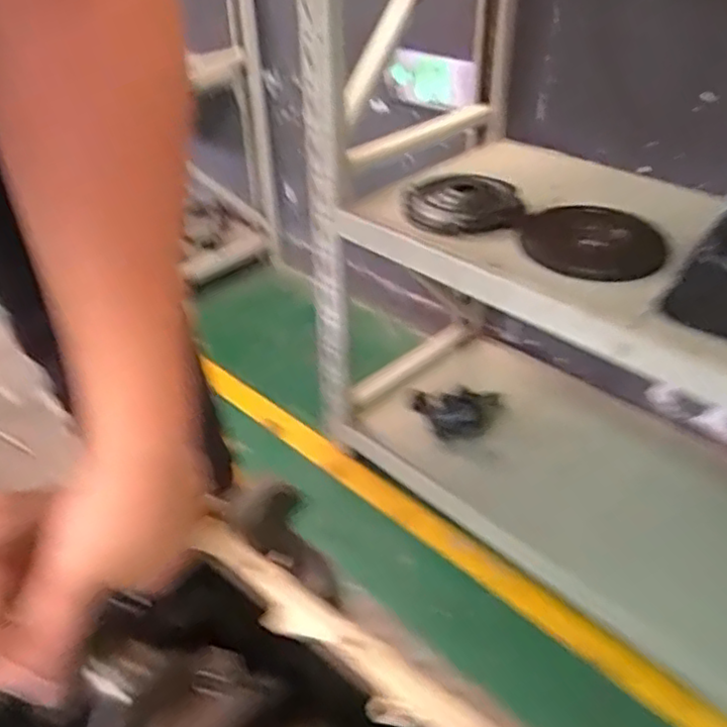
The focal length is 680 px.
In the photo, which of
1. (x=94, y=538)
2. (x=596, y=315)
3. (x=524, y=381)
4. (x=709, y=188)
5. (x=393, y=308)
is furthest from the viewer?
(x=393, y=308)

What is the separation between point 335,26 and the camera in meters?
1.235

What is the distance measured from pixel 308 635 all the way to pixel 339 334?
4.161ft

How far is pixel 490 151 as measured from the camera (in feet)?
5.769

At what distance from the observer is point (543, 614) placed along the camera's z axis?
4.967 ft

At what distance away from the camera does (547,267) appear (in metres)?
1.240

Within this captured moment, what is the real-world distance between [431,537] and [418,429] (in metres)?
0.288

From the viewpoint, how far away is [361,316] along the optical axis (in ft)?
7.966

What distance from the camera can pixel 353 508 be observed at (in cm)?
180.8

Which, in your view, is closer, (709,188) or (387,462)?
(709,188)

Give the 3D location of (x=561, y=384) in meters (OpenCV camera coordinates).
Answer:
(0.605, 0.063, 2.067)

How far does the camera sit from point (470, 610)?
1.591m

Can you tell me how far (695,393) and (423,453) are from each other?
86.7 centimetres

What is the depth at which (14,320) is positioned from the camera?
0.535 metres

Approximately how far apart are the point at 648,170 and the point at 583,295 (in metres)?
0.566

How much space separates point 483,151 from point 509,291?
0.701 metres

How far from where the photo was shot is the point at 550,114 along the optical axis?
1.657 metres

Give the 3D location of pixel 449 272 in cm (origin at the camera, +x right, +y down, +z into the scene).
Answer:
(16.5, -17.5, 129.5)

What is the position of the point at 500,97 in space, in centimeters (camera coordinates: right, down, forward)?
(33.8, -65.7, 167.3)

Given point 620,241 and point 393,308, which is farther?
point 393,308

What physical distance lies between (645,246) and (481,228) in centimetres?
30.8

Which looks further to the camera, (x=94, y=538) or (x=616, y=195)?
(x=616, y=195)

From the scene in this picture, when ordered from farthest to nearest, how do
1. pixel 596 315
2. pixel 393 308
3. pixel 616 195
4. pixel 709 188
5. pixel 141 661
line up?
pixel 393 308 > pixel 616 195 > pixel 709 188 > pixel 596 315 > pixel 141 661
